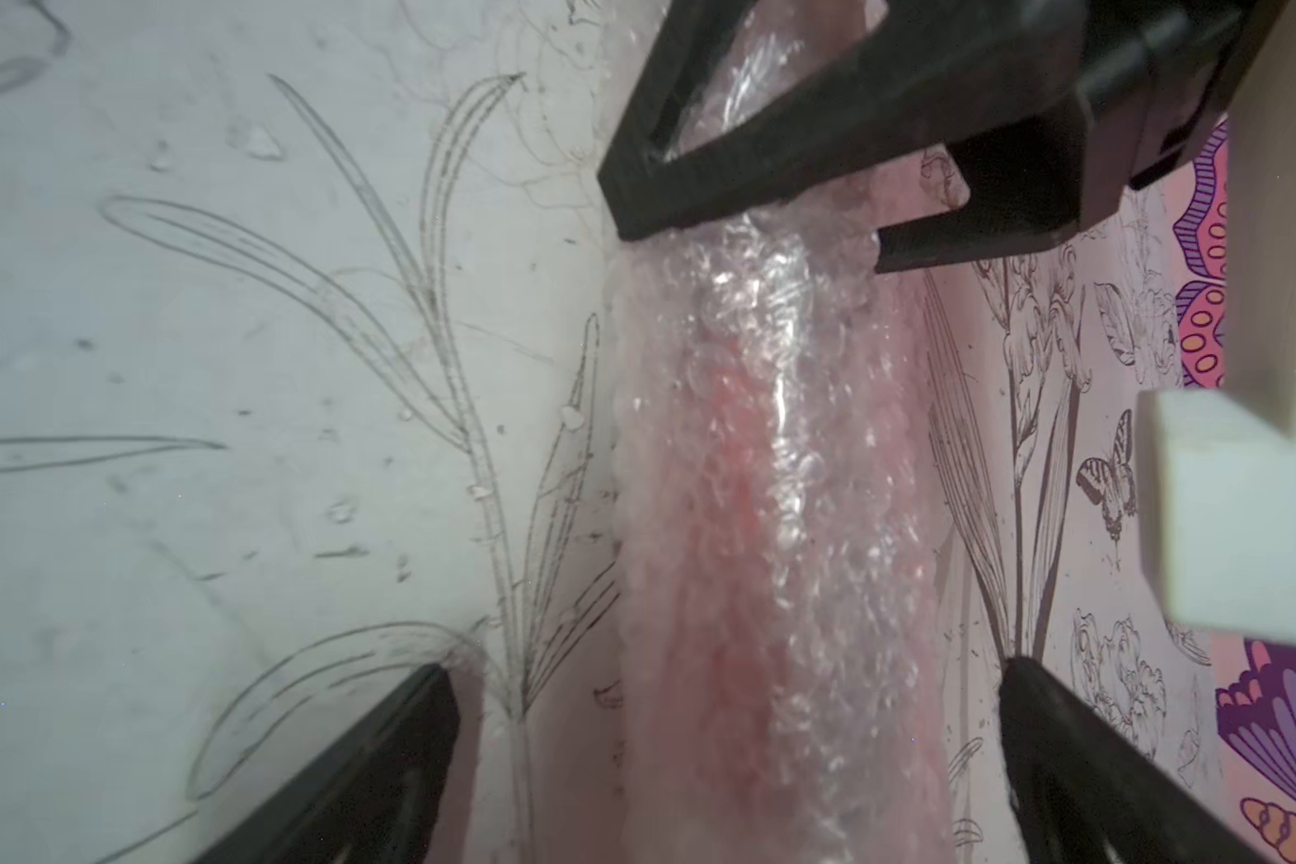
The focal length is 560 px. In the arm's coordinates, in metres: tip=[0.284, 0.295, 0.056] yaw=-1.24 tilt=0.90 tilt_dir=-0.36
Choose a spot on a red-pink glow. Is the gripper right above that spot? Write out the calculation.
Red-pink glow: pixel (719, 578)
Spot straight below the gripper: (717, 690)
Offset right in the picture ≈ 0.000 m
Offset up in the picture ≈ 0.018 m
Picture right, in the arm's axes = (cos(yaw), sin(yaw)) = (cos(-1.24), sin(-1.24)) = (0.325, -0.946)
Picture up, in the arm's axes = (-sin(yaw), cos(yaw)) = (0.946, 0.325)
Move = offset right × picture right + offset up × picture up = 0.000 × (0.325, -0.946) + 0.018 × (0.946, 0.325) = (0.017, 0.006) m
Goal = tip + move = (0.284, 0.295) + (0.017, 0.006) = (0.301, 0.301) m
Distance to move = √(0.017² + 0.006²) = 0.018 m
Lined up (within 0.02 m)? 0.018 < 0.02, so yes
